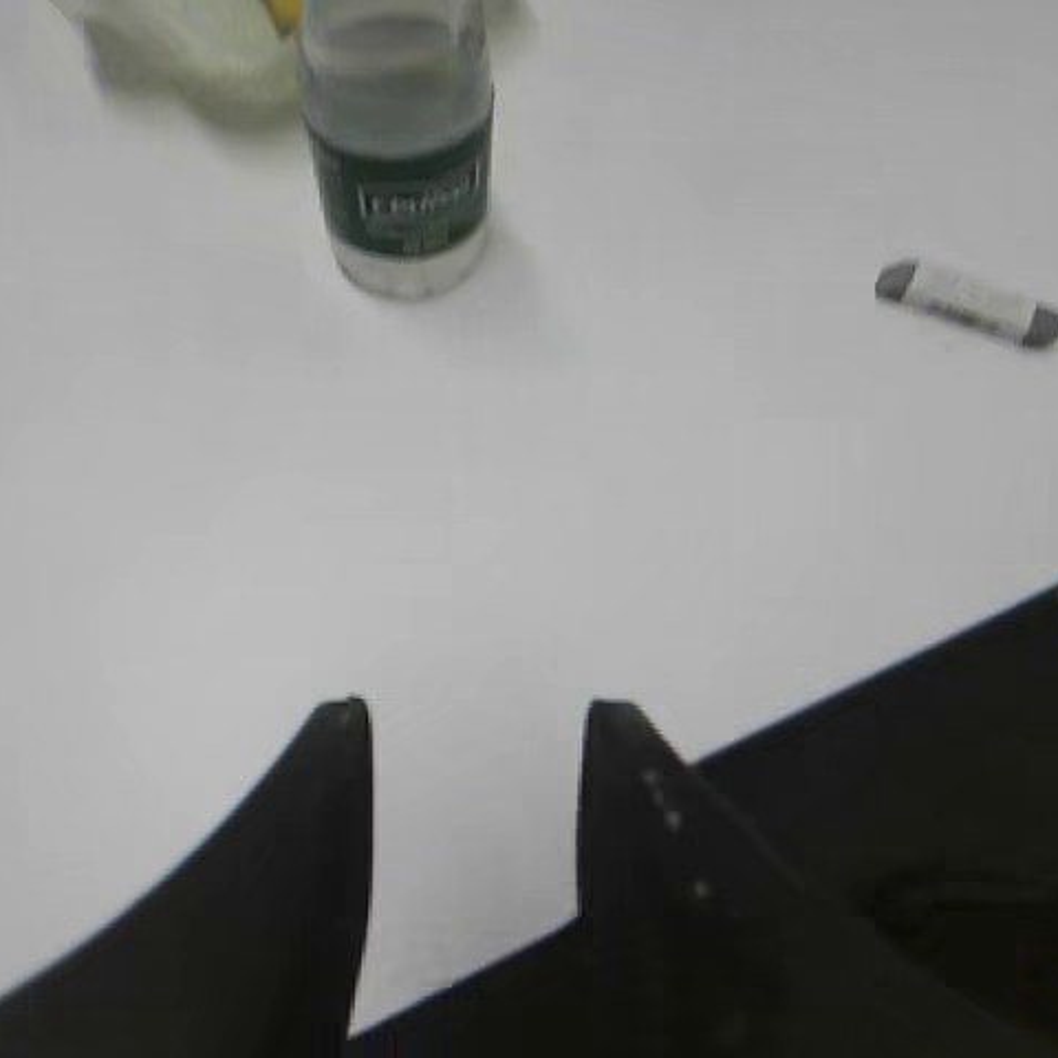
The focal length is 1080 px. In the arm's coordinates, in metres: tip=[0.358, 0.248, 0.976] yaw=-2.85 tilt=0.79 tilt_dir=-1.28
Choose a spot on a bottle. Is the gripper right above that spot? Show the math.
Bottle: at (395, 71)
Spot straight below the gripper: (453, 899)
Gap right in the picture ≈ -0.021 m
Gap up in the picture ≈ 0.221 m
Picture right, in the arm's axes = (cos(yaw), sin(yaw)) = (cos(-2.85), sin(-2.85)) = (-0.958, -0.287)
Picture up, in the arm's axes = (-sin(yaw), cos(yaw)) = (0.287, -0.958)
Move = gap right × picture right + gap up × picture up = -0.021 × (-0.958, -0.287) + 0.221 × (0.287, -0.958) = (0.084, -0.206) m
Goal = tip + move = (0.358, 0.248) + (0.084, -0.206) = (0.442, 0.042) m
Distance to move = √(0.084² + (-0.206)²) = 0.222 m
Lined up (within 0.02 m)? 0.222 ≥ 0.02, so no
